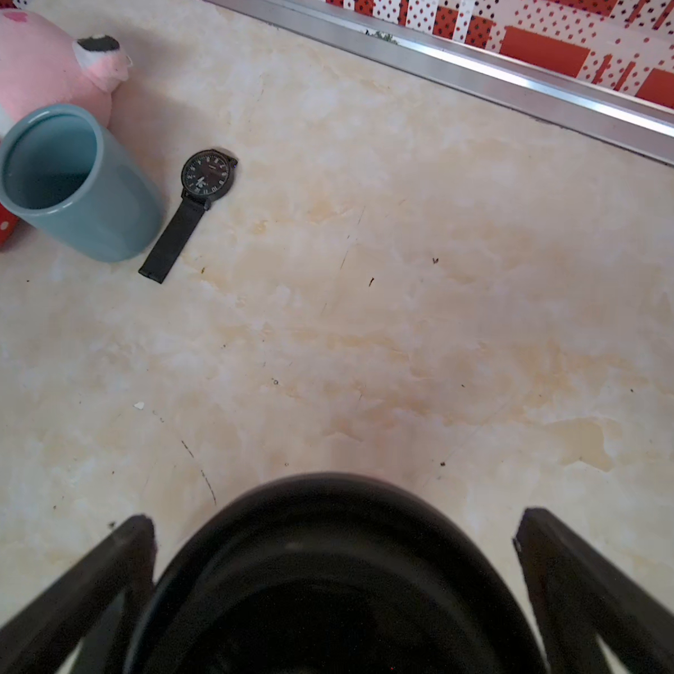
Query: Would nudging the grey-blue mug rightward in the camera's view give it more room from the wristwatch?
Result: No
Query: With only rightward moves allowed in the camera's view, which of the grey-blue mug or the wristwatch should be moved to close the gap between them?
Result: The grey-blue mug
